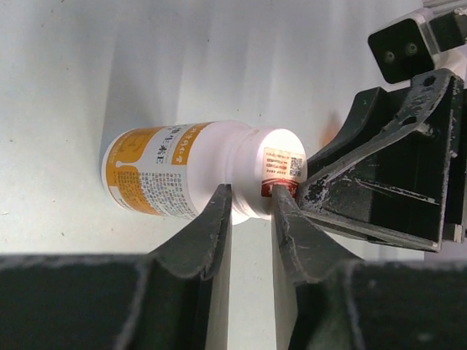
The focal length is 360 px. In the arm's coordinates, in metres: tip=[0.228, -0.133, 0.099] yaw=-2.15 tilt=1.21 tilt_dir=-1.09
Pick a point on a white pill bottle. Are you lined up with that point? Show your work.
White pill bottle: pixel (168, 163)
Going straight down, the gripper lands at: (254, 195)
Offset right in the image ≈ -0.014 m
Offset up in the image ≈ 0.014 m
Image right, in the arm's axes = (cos(yaw), sin(yaw)) = (cos(-2.15), sin(-2.15)) = (-0.547, -0.837)
Image up, in the arm's axes = (-sin(yaw), cos(yaw)) = (0.837, -0.547)
Move = offset right × image right + offset up × image up = -0.014 × (-0.547, -0.837) + 0.014 × (0.837, -0.547) = (0.019, 0.004) m
New position = tip + move = (0.228, -0.133) + (0.019, 0.004) = (0.247, -0.129) m
Length of the move = √(0.019² + 0.004²) = 0.019 m
Lined up (within 0.02 m)? 0.019 < 0.02, so yes
